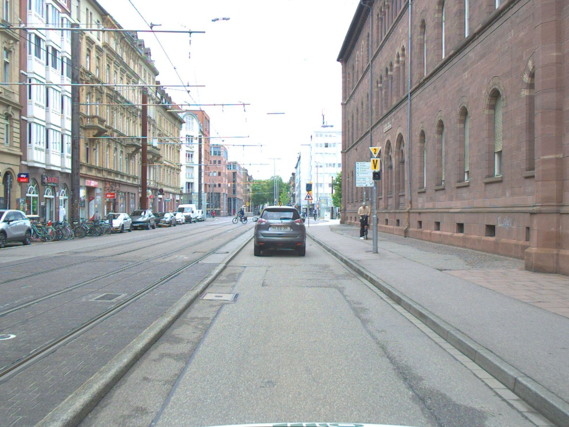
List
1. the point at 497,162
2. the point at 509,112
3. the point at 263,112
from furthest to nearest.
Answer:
the point at 263,112, the point at 497,162, the point at 509,112

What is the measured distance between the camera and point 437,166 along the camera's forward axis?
25.6 m

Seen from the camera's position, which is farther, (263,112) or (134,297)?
(263,112)

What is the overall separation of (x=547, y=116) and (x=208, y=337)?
32.1ft

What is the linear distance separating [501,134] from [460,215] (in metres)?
4.04

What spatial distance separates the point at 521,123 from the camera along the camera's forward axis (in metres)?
16.6

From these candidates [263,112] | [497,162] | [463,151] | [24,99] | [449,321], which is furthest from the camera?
[263,112]

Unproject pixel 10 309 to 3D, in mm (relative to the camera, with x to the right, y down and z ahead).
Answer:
(-3971, 1321, 8346)

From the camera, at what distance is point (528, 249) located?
13378 millimetres

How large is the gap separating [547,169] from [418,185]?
620 inches

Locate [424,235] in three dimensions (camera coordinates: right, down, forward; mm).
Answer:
(6561, 956, 26931)

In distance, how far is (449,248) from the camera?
20874 millimetres

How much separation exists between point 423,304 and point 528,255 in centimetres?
561

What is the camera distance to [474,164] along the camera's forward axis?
808 inches

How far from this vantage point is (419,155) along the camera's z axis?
94.2ft

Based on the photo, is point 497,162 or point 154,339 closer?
point 154,339

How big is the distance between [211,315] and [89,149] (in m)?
45.2

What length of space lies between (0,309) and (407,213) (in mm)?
24524

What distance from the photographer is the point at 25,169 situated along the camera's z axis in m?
37.0

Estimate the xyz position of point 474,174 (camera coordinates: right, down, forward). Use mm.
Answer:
(6827, -1332, 20620)

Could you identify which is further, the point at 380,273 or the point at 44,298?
the point at 380,273

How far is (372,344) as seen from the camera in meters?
6.64

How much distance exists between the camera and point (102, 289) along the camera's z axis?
10.7 m
